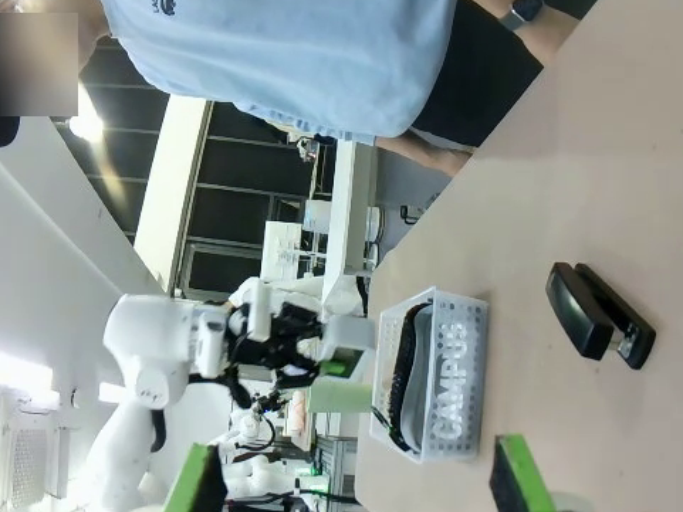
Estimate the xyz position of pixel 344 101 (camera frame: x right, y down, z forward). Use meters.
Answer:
(0.005, -0.231, 0.744)

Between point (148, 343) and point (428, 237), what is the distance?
50.9 cm

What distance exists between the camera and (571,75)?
0.465m

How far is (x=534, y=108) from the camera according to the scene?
54.4 centimetres

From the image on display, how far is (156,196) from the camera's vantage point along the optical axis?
19.101 feet

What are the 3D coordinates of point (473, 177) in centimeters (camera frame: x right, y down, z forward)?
(18.9, -11.3, 71.9)

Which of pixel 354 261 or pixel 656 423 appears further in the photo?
pixel 354 261

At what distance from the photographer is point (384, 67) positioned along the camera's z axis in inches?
26.90

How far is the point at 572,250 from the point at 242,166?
6.050 m

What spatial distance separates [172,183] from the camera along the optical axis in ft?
19.318

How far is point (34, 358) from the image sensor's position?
109.42 inches

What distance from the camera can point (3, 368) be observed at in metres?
2.385

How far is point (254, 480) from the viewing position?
2.173 meters

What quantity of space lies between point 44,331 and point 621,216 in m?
3.360

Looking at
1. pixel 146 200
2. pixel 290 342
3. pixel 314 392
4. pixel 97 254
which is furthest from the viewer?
pixel 146 200

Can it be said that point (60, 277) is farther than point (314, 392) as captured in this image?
Yes

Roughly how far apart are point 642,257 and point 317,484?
2.231 metres

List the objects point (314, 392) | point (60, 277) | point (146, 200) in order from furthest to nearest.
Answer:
1. point (146, 200)
2. point (60, 277)
3. point (314, 392)

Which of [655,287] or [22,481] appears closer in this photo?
[655,287]

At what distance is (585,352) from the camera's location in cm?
32.5

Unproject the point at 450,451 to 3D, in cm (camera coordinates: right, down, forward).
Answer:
(13.1, 23.1, 57.2)

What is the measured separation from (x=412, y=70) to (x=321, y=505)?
7.029 feet

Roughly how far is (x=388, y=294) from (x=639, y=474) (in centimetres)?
87.2
